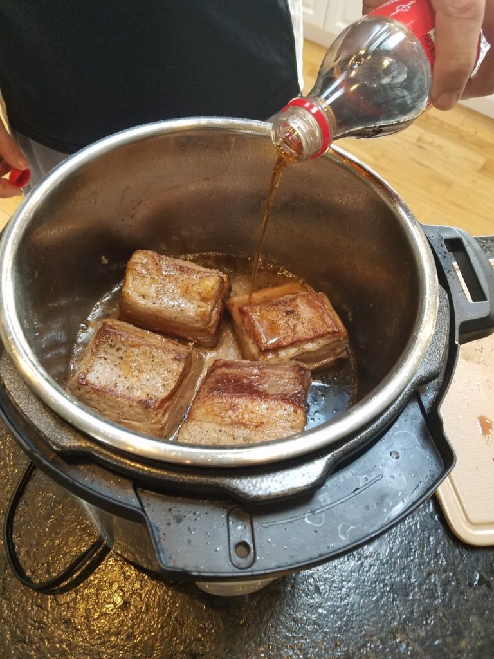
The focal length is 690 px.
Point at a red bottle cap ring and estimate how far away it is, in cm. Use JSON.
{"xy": [318, 118], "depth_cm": 32.6}
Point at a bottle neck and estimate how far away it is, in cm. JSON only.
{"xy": [301, 130], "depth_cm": 32.4}
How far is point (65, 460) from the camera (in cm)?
28.4
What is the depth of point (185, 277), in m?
0.415
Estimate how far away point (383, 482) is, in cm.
29.1
